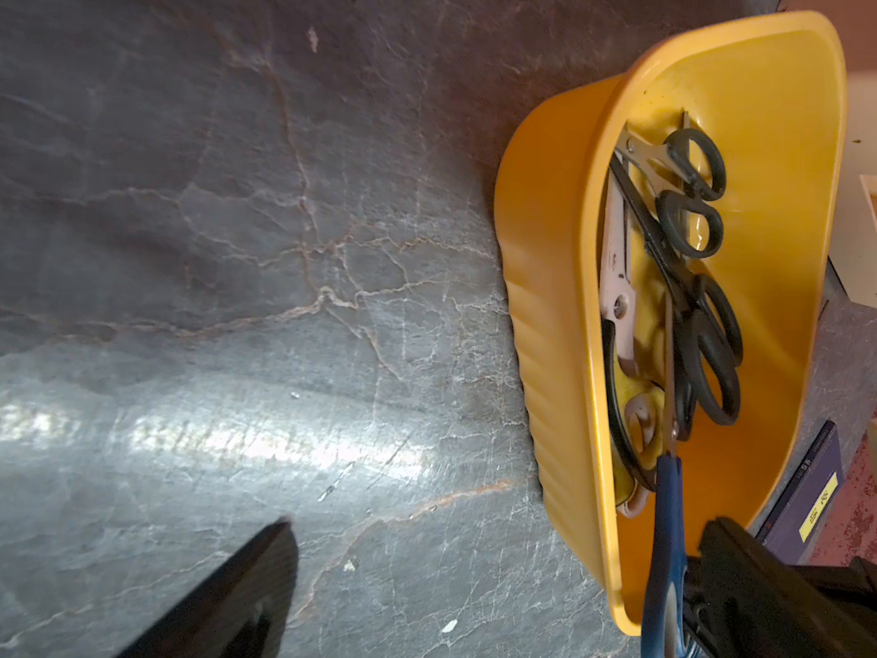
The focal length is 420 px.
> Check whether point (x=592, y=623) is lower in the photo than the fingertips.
yes
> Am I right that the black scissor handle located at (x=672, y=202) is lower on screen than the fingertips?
no
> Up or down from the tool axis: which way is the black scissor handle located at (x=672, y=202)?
up
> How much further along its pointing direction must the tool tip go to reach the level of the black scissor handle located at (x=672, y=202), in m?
0.133
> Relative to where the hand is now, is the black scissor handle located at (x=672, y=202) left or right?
right
